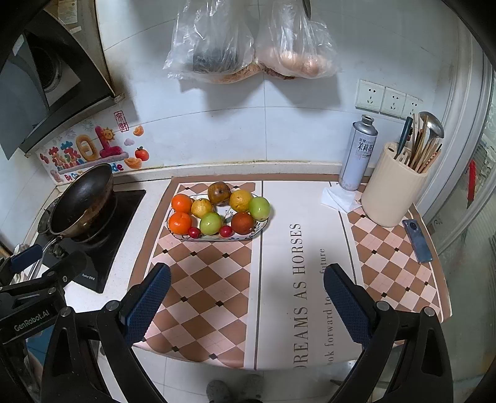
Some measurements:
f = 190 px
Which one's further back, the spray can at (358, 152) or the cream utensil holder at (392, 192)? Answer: the spray can
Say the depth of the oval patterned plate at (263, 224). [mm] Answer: around 464 millimetres
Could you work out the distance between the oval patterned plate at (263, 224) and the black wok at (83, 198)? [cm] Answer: around 66.3 centimetres
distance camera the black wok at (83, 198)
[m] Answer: around 0.525 metres
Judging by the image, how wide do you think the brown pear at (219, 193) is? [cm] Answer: around 6.0 centimetres
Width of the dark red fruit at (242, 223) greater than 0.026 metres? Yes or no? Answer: yes
